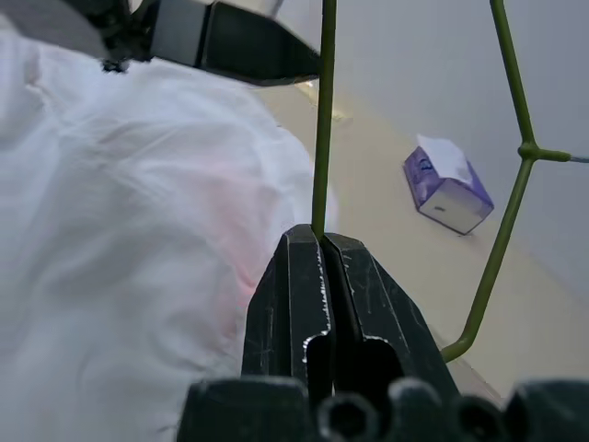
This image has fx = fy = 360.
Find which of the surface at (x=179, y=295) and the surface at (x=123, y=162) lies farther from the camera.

The surface at (x=123, y=162).

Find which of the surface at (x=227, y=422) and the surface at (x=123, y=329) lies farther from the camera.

The surface at (x=123, y=329).

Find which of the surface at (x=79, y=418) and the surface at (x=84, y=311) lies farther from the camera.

The surface at (x=84, y=311).

